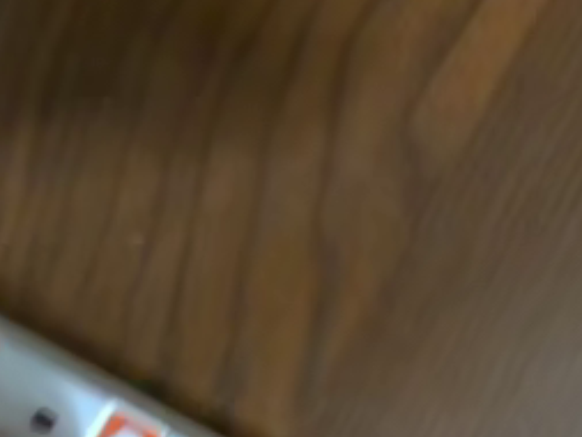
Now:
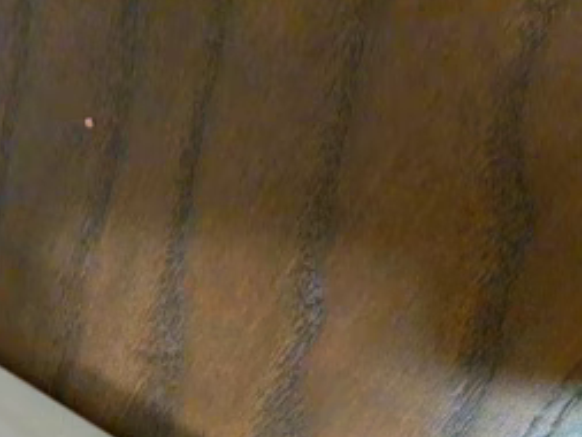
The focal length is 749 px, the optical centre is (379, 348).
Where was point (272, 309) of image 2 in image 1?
[219, 319]
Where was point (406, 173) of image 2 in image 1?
[275, 254]
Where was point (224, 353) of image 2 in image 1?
[196, 343]
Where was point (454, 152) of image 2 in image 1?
[294, 245]
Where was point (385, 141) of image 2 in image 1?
[266, 242]
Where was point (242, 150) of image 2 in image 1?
[206, 250]
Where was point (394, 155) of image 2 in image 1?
[270, 247]
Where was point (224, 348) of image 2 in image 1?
[196, 340]
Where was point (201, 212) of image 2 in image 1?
[187, 277]
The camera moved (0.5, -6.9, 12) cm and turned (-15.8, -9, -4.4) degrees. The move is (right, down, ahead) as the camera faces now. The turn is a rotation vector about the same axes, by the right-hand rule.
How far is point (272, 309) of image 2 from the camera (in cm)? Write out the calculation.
Same point in image 1: (219, 319)
Lens distortion: small
Corrected for the turn = (219, 319) rotated by (15.8, 9, 4.4) degrees = (345, 99)
Disparity in y = 99 − 309 = -210 px
Pixels from centre = 99 − 348 = -249 px
Depth = (focal length × move down − pixels from centre × move ahead) / disparity = (749 × (-6.9) − (-249) × 12) / (-210) = (-5168.1 − (-2988)) / (-210) = -2180.1 / (-210) = 10.4 cm
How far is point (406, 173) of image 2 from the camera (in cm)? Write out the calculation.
Same point in image 1: (275, 254)
Lens distortion: small
Corrected for the turn = (275, 254) rotated by (15.8, 9, 4.4) degrees = (407, 29)
Disparity in y = 29 − 173 = -144 px
Pixels from centre = 29 − 348 = -319 px
Depth = (focal length × move down − pixels from centre × move ahead) / disparity = (749 × (-6.9) − (-319) × 12) / (-144) = (-5168.1 − (-3828)) / (-144) = -1340.1 / (-144) = 9.3 cm
